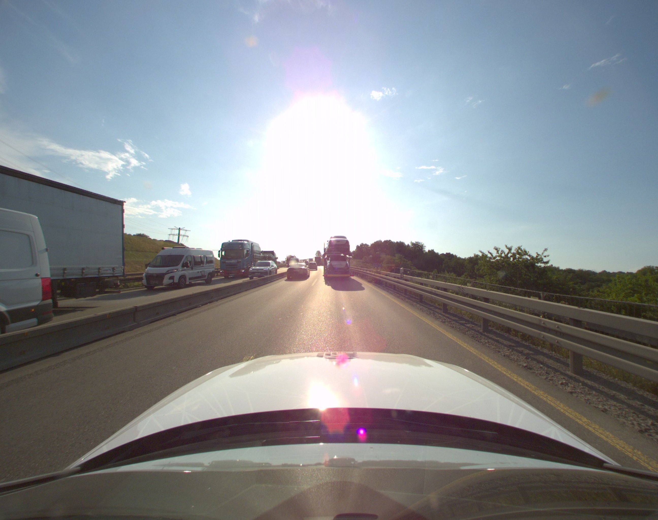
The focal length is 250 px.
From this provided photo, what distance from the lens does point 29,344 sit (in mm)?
3835

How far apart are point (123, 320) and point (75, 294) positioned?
110 centimetres

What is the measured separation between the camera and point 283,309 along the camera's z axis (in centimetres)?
789

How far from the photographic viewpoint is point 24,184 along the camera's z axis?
664 cm

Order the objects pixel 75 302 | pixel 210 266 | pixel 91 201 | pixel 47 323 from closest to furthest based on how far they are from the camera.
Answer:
pixel 47 323, pixel 75 302, pixel 91 201, pixel 210 266

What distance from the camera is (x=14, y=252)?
4.37 m

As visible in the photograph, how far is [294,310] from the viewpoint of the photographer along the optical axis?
7.70 m

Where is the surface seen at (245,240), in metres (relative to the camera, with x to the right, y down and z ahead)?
(-9.41, -1.88, 26.21)

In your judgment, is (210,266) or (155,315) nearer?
(155,315)

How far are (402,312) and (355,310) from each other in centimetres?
142

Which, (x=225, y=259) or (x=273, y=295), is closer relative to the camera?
(x=273, y=295)

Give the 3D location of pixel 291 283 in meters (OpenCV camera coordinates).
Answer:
(-3.01, 1.76, 17.58)

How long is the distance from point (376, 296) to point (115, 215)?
10767 millimetres

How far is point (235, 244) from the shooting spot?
2387 centimetres

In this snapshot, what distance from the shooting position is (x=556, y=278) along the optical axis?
18542mm

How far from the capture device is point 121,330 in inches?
211

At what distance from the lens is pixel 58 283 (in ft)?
16.5

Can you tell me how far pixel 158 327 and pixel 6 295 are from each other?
239 cm

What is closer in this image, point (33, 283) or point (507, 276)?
point (33, 283)

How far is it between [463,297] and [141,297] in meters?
12.7

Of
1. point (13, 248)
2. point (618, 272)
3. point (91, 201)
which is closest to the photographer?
point (13, 248)

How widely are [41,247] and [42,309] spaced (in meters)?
1.18

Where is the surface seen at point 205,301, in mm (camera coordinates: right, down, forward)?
(-4679, 1541, 8986)
